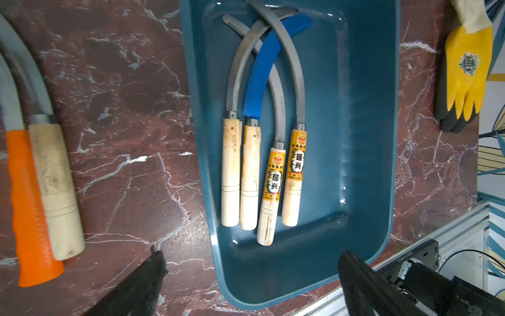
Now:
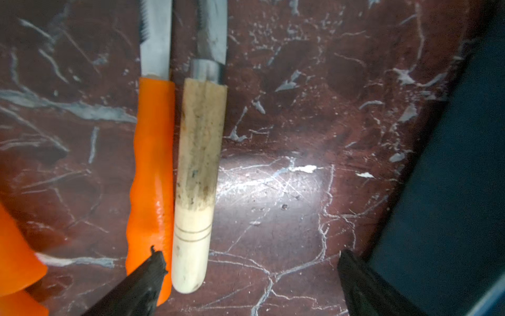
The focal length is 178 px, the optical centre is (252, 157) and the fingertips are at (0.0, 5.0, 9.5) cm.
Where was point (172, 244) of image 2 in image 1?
[46, 225]
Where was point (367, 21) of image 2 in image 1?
[137, 75]
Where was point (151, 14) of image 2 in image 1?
[5, 101]
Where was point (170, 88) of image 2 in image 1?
[25, 133]
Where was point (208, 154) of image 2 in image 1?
[50, 160]
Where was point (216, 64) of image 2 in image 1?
[46, 115]
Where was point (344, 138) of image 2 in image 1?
[157, 135]
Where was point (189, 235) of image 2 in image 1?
[52, 212]
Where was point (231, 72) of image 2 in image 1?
[65, 117]
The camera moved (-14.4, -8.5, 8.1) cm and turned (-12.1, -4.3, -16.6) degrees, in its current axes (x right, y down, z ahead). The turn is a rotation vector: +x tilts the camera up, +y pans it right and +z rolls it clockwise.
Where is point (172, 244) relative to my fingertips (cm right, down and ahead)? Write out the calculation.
In image 1: (46, 225)
Lens distortion: small
With the camera's turn undone = (46, 225) rotated by (12.1, 4.3, 16.6) degrees = (74, 129)
Parallax in y = 129 − 244 = -115 px
Pixels from centre = 129 − 157 = -28 px
Depth = (focal length × move down − pixels from centre × move ahead) / parallax = (178 × (-8.5) − (-28) × 8.1) / (-115) = (-1513 − (-226.8)) / (-115) = -1286.2 / (-115) = 11.2 cm
Right of the camera ≈ -5.0 cm
Down from the camera ≈ 5.1 cm
From the fingertips = (right, down, depth) − fingertips = (-5.0, 5.1, 11.2) − (0.0, 5.0, 9.5) = (-5.0, 0.1, 1.7) cm
Between the fingers? maybe
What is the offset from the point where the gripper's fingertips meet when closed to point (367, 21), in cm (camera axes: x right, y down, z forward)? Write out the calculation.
In image 1: (137, 75)
Lens distortion: small
With the camera's turn undone = (137, 75) rotated by (12.1, 4.3, 16.6) degrees = (176, -4)
Parallax in x = 176 − 367 = -191 px
Pixels from centre = 176 − 252 = -76 px
Depth = (focal length × move right − pixels from centre × move ahead) / parallax = (178 × (-14.4) − (-76) × 8.1) / (-191) = (-2563.2 − (-615.6)) / (-191) = -1947.6 / (-191) = 10.2 cm
Right of the camera ≈ 6.7 cm
Down from the camera ≈ -7.4 cm
From the fingertips = (right, down, depth) − fingertips = (6.7, -7.4, 10.2) − (0.0, 5.0, 9.5) = (6.7, -12.4, 0.7) cm
Between the fingers? no
